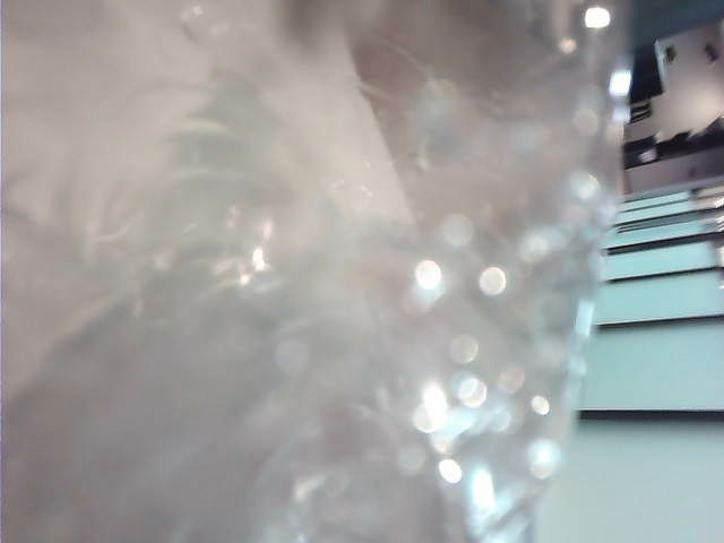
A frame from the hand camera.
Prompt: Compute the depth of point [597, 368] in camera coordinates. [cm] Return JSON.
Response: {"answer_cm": 263.8}

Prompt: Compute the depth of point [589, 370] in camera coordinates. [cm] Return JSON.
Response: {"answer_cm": 262.9}

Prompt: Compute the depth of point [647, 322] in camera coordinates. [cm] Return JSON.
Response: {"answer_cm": 304.0}

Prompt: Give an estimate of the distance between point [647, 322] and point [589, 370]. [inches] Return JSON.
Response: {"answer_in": 27.1}

